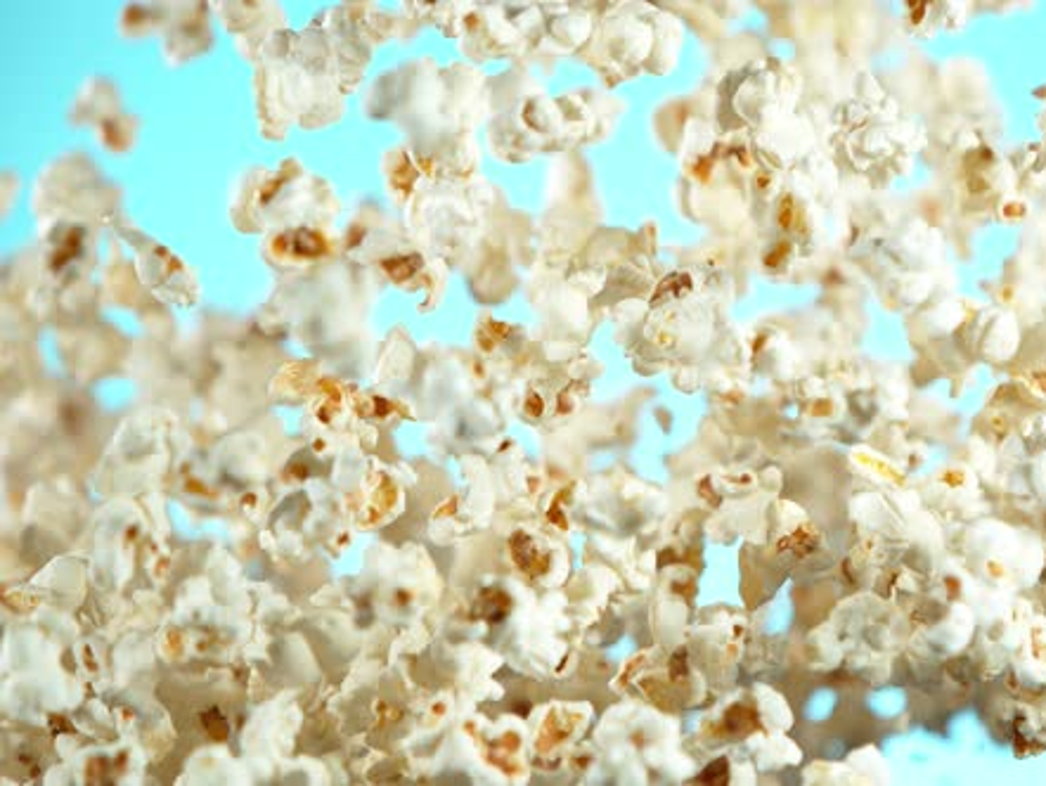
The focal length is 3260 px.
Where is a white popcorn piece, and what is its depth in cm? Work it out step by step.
Pixel: (552, 124)
Edges: (491, 138), (618, 107)
Span in the image = √((618 - 491)² + (138 - 107)²) = 131 px
True span ≈ 2.8 cm
Depth = focal length × true span / span in the image = 3260 × 2.8 / 131 = 69.7 cm
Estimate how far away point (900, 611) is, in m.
0.71
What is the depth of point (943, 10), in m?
0.72
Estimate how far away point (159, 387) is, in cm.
80.7
